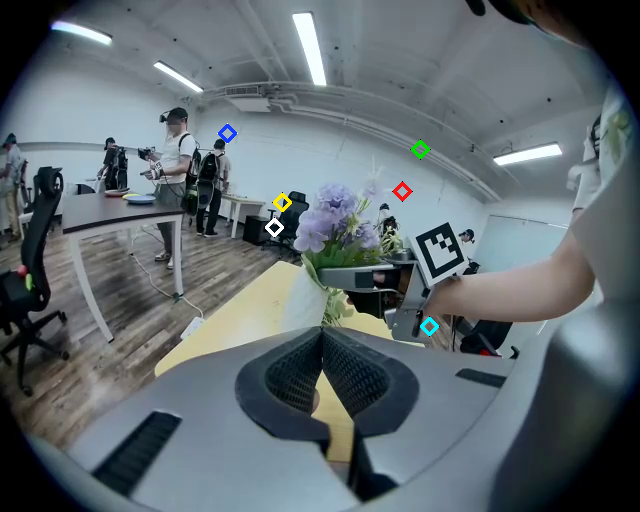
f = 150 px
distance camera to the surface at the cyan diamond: 2.02 m
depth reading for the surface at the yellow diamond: 3.55 m
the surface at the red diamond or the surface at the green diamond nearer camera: the surface at the green diamond
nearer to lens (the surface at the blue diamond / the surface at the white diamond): the surface at the white diamond
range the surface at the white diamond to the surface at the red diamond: 2.95 m
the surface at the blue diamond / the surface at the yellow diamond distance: 2.76 m
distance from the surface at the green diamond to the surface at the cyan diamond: 3.36 m
